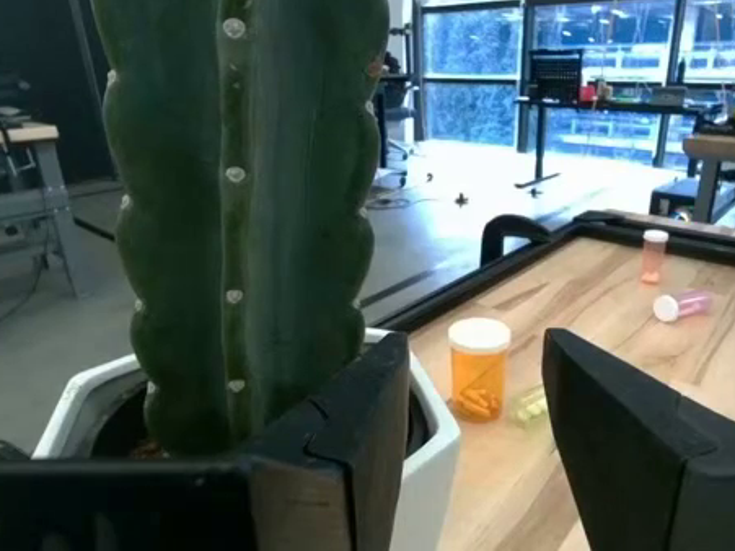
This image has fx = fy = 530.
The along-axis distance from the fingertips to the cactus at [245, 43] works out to 2cm.
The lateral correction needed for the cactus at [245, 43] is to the left.
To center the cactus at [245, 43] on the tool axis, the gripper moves 5cm left and 6cm up.
